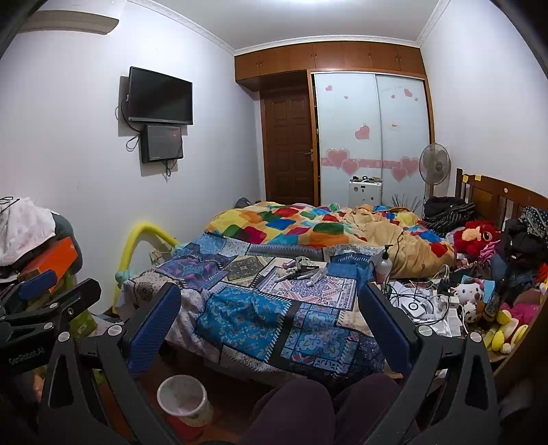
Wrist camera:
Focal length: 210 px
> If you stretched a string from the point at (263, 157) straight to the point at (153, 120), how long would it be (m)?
approx 2.191 m
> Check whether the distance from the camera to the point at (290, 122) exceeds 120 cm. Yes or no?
yes
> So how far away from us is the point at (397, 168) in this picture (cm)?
That's 210.2 cm.
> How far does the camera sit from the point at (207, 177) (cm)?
Somewhere near 210.8 cm.
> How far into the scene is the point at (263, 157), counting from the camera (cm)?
326.2 cm or so.
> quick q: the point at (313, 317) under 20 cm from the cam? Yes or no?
no
